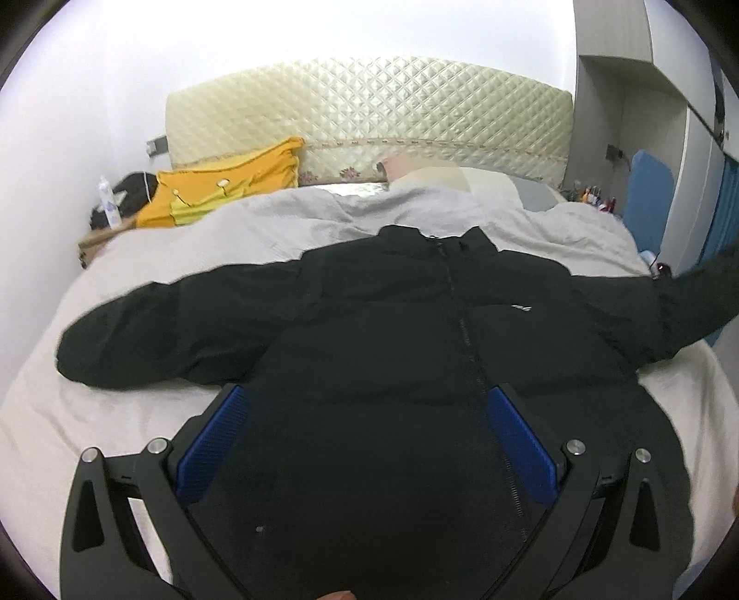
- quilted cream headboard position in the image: (369, 115)
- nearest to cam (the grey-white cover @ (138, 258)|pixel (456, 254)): pixel (456, 254)
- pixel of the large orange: not in the image
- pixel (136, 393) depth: 28 cm
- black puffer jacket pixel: (393, 333)
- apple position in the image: not in the image
